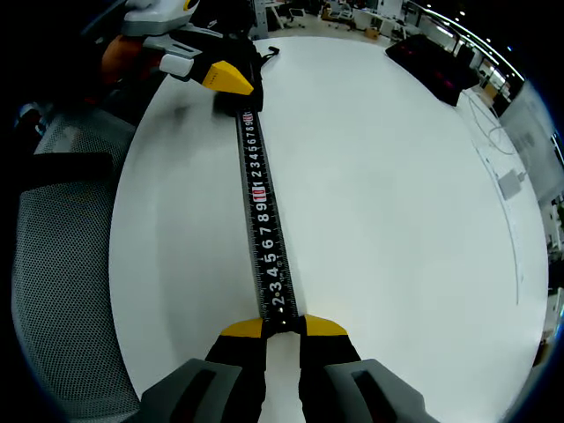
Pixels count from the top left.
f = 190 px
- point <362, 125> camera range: 176 mm
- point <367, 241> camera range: 140 mm
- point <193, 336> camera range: 121 mm
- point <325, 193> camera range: 152 mm
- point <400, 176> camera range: 156 mm
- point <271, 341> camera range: 120 mm
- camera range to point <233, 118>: 186 mm
